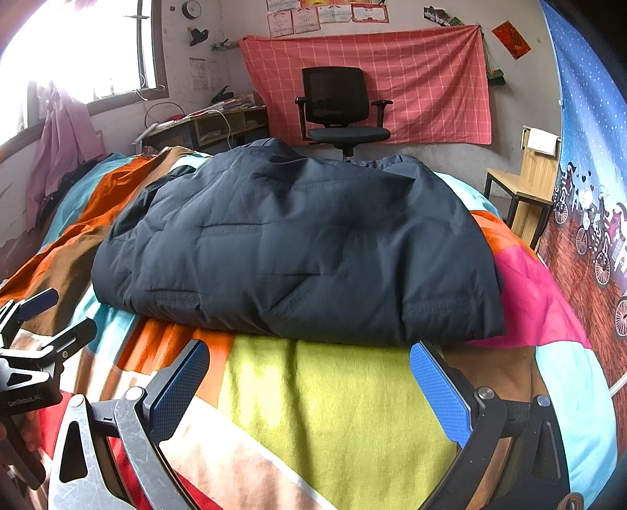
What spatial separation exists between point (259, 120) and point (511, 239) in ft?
5.45

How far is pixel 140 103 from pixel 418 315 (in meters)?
1.47

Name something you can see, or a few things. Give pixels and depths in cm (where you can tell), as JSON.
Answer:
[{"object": "wooden stand", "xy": [525, 188]}, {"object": "pink checked cloth", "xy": [412, 79], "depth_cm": 123.1}, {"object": "black office chair", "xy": [341, 110], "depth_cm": 138.9}, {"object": "jacket", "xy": [298, 251], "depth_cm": 18.8}, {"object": "cover", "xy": [333, 412], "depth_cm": 17.9}, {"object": "blue patterned curtain", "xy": [588, 196]}]

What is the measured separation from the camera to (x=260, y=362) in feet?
0.72

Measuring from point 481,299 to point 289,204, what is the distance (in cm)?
18.5

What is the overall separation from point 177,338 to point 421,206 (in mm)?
313

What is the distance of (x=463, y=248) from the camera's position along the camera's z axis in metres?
0.18

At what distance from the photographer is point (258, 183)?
0.23 metres

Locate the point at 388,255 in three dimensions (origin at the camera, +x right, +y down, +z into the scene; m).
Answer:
(0.063, -0.014, 0.189)

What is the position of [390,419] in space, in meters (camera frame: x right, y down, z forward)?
(0.067, 0.121, 0.167)

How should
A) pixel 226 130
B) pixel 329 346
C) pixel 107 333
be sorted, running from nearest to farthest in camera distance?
pixel 329 346, pixel 107 333, pixel 226 130

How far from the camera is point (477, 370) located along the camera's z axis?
7.39 inches

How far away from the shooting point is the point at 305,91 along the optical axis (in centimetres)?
129.1

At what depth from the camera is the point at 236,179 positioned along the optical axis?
23.3 cm

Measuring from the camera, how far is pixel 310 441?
0.16 meters

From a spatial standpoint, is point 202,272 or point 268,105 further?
point 268,105

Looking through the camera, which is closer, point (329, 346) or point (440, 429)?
point (440, 429)

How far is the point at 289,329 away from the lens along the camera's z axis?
0.651ft
